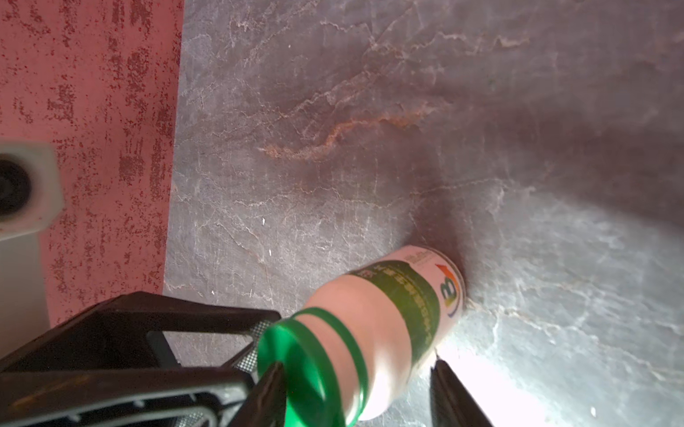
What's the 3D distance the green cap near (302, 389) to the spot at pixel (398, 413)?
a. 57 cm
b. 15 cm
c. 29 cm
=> b.
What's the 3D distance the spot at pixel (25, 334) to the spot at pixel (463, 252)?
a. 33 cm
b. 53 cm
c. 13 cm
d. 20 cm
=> d.
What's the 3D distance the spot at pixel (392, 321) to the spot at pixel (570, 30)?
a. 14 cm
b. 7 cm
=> a.
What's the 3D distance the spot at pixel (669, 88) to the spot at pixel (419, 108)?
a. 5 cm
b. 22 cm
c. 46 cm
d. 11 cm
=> d.
